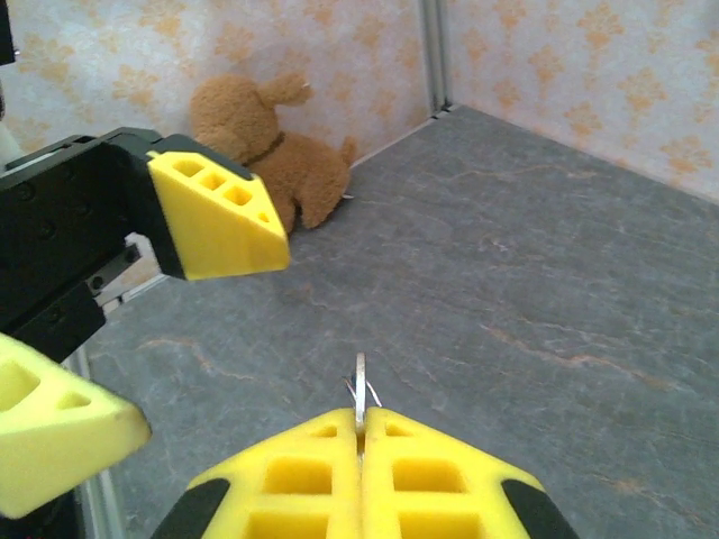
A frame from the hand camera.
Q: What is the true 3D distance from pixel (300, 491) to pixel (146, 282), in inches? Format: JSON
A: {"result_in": 25}
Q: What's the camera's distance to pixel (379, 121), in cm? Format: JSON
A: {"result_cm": 80}
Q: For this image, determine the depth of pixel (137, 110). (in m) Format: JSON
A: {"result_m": 0.57}
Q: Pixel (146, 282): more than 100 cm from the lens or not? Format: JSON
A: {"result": false}
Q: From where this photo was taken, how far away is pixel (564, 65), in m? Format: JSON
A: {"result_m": 0.59}
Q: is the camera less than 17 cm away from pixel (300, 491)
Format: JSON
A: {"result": true}
